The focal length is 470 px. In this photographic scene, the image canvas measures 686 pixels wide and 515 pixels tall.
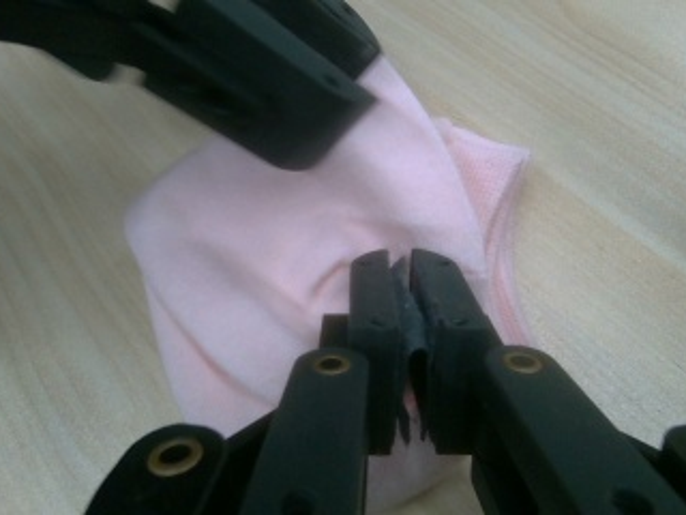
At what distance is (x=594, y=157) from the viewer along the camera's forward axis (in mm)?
126

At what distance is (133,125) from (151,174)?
0.02m

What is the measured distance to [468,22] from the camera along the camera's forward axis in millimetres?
152

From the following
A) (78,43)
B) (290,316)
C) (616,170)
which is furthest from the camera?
(616,170)

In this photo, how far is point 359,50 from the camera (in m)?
0.10

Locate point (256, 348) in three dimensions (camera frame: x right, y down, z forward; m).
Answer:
(-0.019, 0.020, 0.101)

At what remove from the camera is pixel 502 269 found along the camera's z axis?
118 millimetres

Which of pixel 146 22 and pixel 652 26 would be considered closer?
pixel 146 22

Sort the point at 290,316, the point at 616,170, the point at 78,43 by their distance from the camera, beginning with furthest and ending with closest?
1. the point at 616,170
2. the point at 290,316
3. the point at 78,43

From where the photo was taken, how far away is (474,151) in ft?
0.43

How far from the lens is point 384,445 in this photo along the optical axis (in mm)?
72

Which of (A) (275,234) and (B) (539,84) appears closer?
(A) (275,234)

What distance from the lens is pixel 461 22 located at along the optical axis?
0.501 feet

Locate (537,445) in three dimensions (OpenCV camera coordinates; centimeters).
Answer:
(2.1, 2.1, 5.0)

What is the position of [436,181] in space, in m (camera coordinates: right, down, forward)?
(0.021, -0.017, 0.105)

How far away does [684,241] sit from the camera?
0.370 feet

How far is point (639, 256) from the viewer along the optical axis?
0.11 meters

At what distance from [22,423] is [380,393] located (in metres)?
0.11

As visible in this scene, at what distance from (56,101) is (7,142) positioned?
0.073 feet

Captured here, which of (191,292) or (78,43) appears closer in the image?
(78,43)

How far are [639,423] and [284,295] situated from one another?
0.08 meters

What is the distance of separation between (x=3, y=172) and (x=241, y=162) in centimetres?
8.8

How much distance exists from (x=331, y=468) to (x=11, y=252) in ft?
0.48
